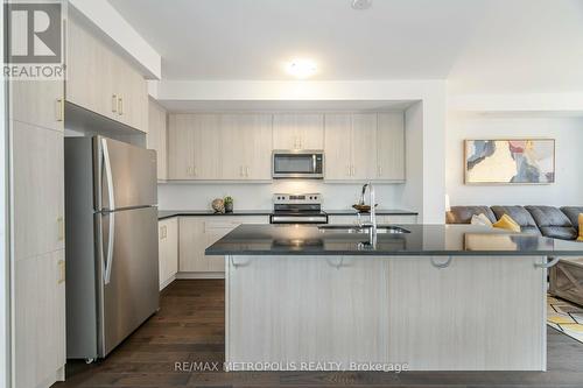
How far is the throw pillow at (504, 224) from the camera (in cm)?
421.1
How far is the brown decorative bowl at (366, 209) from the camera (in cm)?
284.1
